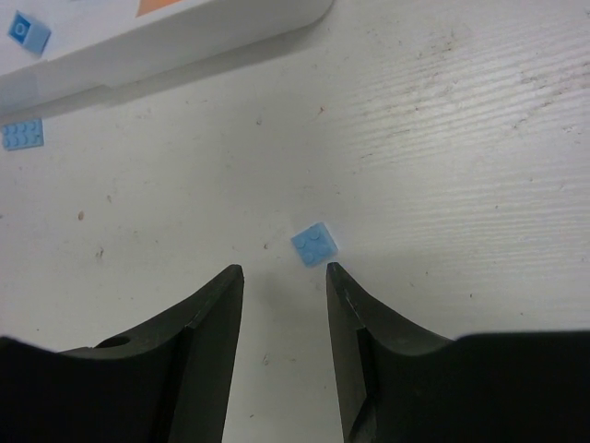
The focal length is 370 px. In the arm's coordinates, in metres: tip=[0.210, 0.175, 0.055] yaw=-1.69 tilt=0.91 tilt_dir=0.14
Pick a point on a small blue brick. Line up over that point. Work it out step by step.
Small blue brick: at (314, 244)
Spot straight below the gripper: (304, 263)
Offset right in the picture: about 0.005 m
Offset up in the picture: about 0.010 m
Picture right, in the arm's axes = (cos(yaw), sin(yaw)) = (cos(-1.69), sin(-1.69)) = (-0.119, -0.993)
Picture up, in the arm's axes = (-sin(yaw), cos(yaw)) = (0.993, -0.119)
Move = offset right * picture right + offset up * picture up = 0.005 * (-0.119, -0.993) + 0.010 * (0.993, -0.119) = (0.009, -0.006) m
Goal = tip + move = (0.210, 0.175) + (0.009, -0.006) = (0.219, 0.169) m
Distance to move = sqrt(0.009^2 + (-0.006)^2) = 0.011 m
Already lined up (within 0.02 m)? 0.011 < 0.02, so yes
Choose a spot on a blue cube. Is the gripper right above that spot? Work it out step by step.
Blue cube: at (29, 32)
Spot straight below the gripper: (304, 263)
Offset right in the picture: about -0.157 m
Offset up in the picture: about 0.131 m
Picture right, in the arm's axes = (cos(yaw), sin(yaw)) = (cos(-1.69), sin(-1.69)) = (-0.119, -0.993)
Picture up, in the arm's axes = (-sin(yaw), cos(yaw)) = (0.993, -0.119)
Move = offset right * picture right + offset up * picture up = -0.157 * (-0.119, -0.993) + 0.131 * (0.993, -0.119) = (0.149, 0.140) m
Goal = tip + move = (0.210, 0.175) + (0.149, 0.140) = (0.359, 0.315) m
Distance to move = sqrt(0.149^2 + 0.140^2) = 0.204 m
Lined up (within 0.02 m)? 0.204 >= 0.02, so no
